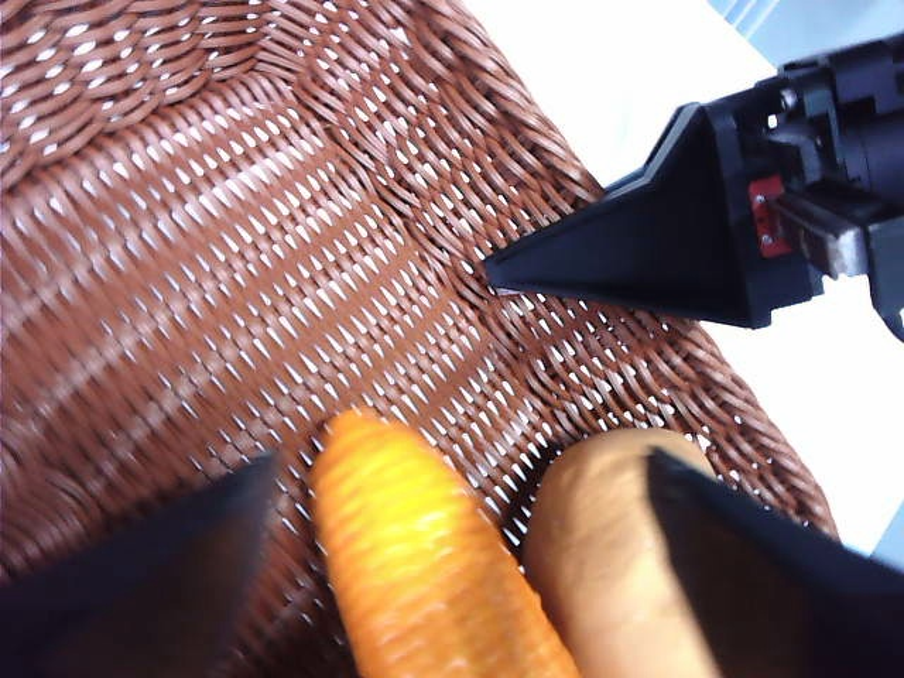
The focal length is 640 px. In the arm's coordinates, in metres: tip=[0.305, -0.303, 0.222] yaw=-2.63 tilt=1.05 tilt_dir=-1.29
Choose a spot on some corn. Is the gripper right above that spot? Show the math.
Corn: pixel (425, 552)
Spot straight below the gripper: (388, 551)
Gap right in the picture ≈ 0.009 m
Gap up in the picture ≈ 0.000 m
Picture right, in the arm's axes = (cos(yaw), sin(yaw)) = (cos(-2.63), sin(-2.63)) = (-0.872, -0.490)
Picture up, in the arm's axes = (-sin(yaw), cos(yaw)) = (0.490, -0.872)
Move = gap right × picture right + gap up × picture up = 0.009 × (-0.872, -0.490) + 0.000 × (0.490, -0.872) = (-0.008, -0.004) m
New position = tip + move = (0.305, -0.303) + (-0.008, -0.004) = (0.297, -0.307) m
Distance to move = √((-0.008)² + (-0.004)²) = 0.009 m
Lined up (within 0.02 m)? 0.009 < 0.02, so yes
